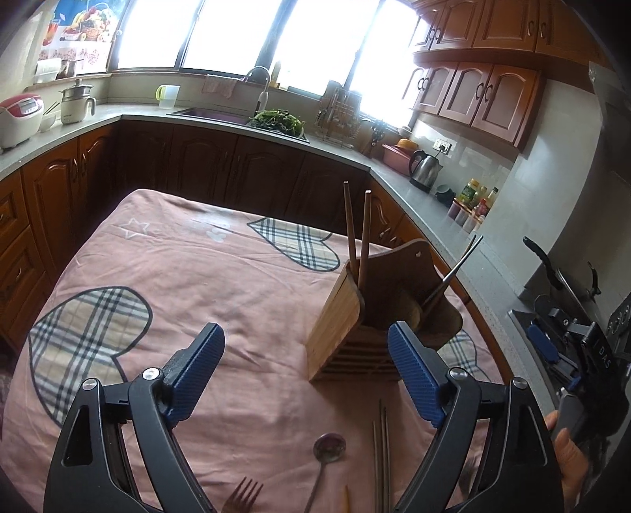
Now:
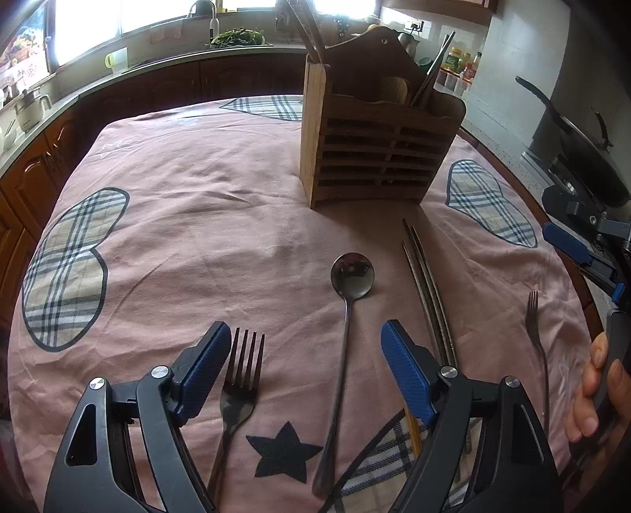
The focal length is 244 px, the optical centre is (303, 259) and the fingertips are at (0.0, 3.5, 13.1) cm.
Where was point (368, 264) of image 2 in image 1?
[343, 441]
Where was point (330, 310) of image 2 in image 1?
[308, 467]
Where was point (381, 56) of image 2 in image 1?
[410, 266]
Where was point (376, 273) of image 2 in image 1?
[347, 447]
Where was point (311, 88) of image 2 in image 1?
[342, 300]
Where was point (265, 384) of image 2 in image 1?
[255, 508]
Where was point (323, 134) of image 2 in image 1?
[340, 348]
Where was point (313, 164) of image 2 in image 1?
[323, 359]
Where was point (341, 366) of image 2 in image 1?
[308, 503]
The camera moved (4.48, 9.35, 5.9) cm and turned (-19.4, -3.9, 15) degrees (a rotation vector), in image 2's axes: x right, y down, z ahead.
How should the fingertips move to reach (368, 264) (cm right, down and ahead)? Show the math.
In image 1: (343, 441)
Lens distortion: too large to triangulate
Estimated depth ≈ 18.5 cm
Right of the camera = (x − centre x) × depth ÷ focal length = (368 − 303) × 18.5 ÷ 244 = 4.9 cm
Down from the camera = (y − centre y) × depth ÷ focal length = (264 − 259) × 18.5 ÷ 244 = 0.4 cm
From the fingertips = (right, down, depth) − fingertips = (4.9, 0.4, 18.5) − (0.0, 3.5, 13.1) = (4.9, -3.1, 5.4) cm
Between the fingers? no
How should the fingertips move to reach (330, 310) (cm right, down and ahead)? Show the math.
In image 1: (308, 467)
Lens distortion: too large to triangulate
Estimated depth ≈ 17.5 cm
Right of the camera = (x − centre x) × depth ÷ focal length = (330 − 303) × 17.5 ÷ 244 = 1.9 cm
Down from the camera = (y − centre y) × depth ÷ focal length = (310 − 259) × 17.5 ÷ 244 = 3.7 cm
From the fingertips = (right, down, depth) − fingertips = (1.9, 3.7, 17.5) − (0.0, 3.5, 13.1) = (1.9, 0.2, 4.4) cm
Between the fingers? no
